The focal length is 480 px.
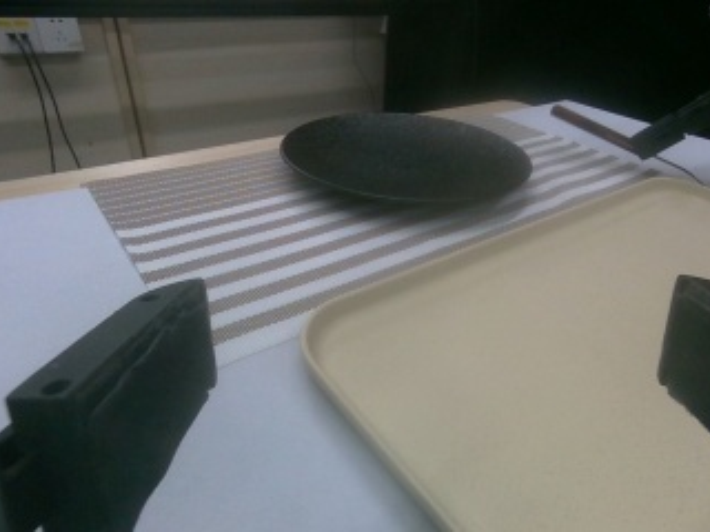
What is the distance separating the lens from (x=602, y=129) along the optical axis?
514mm

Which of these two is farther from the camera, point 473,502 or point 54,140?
point 54,140

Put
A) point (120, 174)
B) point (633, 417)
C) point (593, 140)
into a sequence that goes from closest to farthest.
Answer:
1. point (633, 417)
2. point (120, 174)
3. point (593, 140)

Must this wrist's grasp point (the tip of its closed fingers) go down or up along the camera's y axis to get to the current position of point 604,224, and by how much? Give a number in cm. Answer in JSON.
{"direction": "up", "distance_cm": 3.7}

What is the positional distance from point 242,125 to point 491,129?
1.179 metres

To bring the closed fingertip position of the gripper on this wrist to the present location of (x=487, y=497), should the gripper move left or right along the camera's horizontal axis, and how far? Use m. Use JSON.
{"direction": "right", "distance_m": 0.027}

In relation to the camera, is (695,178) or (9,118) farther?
(9,118)

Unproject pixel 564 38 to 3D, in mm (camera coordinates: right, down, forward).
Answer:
(507, -550, 1121)

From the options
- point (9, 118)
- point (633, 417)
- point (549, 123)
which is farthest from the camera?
point (9, 118)

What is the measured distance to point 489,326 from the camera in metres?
0.240

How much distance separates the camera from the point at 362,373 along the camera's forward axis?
0.211m

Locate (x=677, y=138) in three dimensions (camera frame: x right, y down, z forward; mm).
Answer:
(278, -110, 393)

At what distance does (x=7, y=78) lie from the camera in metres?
1.136

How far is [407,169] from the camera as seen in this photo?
40.4 centimetres

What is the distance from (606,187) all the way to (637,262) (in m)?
0.134

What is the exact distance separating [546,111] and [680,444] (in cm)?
52.4

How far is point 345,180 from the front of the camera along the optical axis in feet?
1.192

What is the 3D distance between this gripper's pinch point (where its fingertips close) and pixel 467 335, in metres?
0.132

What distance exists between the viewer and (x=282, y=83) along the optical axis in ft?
5.152

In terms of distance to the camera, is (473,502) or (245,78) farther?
(245,78)

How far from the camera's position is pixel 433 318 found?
0.245 metres

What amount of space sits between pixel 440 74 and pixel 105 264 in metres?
1.434

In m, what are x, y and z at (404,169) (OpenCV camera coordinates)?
(0.043, -0.081, 0.404)

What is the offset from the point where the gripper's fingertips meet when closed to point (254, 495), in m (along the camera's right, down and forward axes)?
(-0.052, 0.072, 0.054)

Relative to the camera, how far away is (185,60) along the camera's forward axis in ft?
4.538

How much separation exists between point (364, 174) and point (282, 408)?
0.236 meters

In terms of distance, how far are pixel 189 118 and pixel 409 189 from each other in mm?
1273
